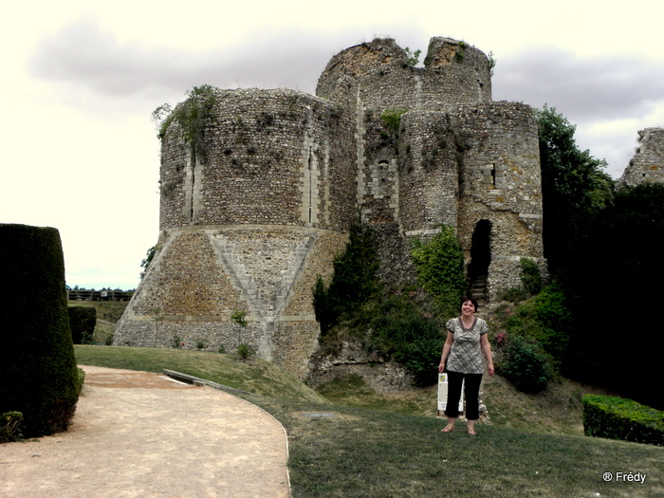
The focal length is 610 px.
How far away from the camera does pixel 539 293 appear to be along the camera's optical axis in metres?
20.9

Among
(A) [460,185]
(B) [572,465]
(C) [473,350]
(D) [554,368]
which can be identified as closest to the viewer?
(B) [572,465]

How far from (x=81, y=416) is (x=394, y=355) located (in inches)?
488

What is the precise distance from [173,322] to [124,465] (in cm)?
1418

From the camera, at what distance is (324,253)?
21.5 m

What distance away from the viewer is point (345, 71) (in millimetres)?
28109

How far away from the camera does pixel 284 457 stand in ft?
23.2

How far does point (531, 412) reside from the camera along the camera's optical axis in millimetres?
17078

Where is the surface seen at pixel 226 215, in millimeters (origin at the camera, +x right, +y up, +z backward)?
(-3562, 1118, -20562)

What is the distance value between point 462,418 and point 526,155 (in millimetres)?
13477

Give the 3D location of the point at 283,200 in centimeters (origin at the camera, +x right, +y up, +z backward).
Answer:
(-166, 164, -2075)

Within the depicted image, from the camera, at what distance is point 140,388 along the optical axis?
11.8 m

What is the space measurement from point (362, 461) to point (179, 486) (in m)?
2.03

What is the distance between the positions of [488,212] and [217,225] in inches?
382

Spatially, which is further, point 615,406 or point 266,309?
point 266,309

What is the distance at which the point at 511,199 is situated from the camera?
72.6 ft

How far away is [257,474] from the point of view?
639 centimetres

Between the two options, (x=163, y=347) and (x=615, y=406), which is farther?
(x=163, y=347)

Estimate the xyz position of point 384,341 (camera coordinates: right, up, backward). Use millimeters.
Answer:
(1750, -3058, -20297)

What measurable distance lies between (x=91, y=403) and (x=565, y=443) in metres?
7.24

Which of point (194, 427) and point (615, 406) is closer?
point (194, 427)

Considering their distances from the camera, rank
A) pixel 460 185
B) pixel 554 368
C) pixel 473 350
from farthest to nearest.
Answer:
pixel 460 185, pixel 554 368, pixel 473 350

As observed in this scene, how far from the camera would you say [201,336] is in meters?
19.8
